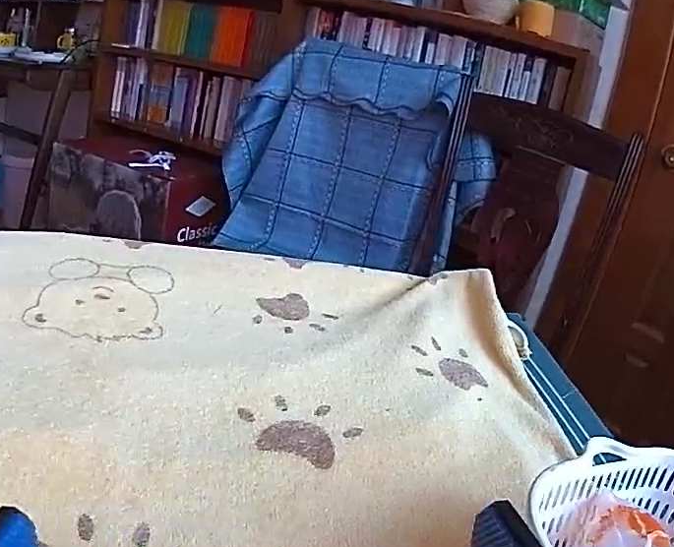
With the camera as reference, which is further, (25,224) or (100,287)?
(25,224)

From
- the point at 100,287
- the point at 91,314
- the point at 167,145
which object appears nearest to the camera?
the point at 91,314

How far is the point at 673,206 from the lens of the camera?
4.506ft

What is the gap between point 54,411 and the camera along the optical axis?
11.67 inches

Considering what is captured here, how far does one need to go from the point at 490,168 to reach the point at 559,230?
392mm

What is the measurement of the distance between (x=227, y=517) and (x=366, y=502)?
7.7 cm

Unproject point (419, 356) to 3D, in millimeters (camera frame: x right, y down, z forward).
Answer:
(63, 62, 452)

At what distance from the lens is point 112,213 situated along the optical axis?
160.3cm

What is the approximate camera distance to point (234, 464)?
0.304m

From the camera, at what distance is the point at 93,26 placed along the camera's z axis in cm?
224.8

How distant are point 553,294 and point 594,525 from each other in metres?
1.355

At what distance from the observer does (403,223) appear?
4.399 feet

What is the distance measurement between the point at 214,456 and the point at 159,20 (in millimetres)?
1965

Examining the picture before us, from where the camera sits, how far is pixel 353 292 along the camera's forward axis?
1.732 feet

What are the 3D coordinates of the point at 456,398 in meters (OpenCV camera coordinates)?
(0.084, 0.086, 0.412)

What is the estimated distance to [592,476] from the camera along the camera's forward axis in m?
0.280

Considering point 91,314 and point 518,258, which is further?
point 518,258

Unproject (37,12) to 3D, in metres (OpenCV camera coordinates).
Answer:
(-1.249, -1.186, 2.243)

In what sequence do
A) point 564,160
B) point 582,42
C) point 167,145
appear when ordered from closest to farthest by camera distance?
point 564,160, point 582,42, point 167,145

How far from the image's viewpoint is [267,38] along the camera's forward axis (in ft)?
5.651

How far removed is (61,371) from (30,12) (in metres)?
2.656

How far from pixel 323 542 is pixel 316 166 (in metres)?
1.211

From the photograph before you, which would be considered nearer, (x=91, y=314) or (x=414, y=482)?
(x=414, y=482)
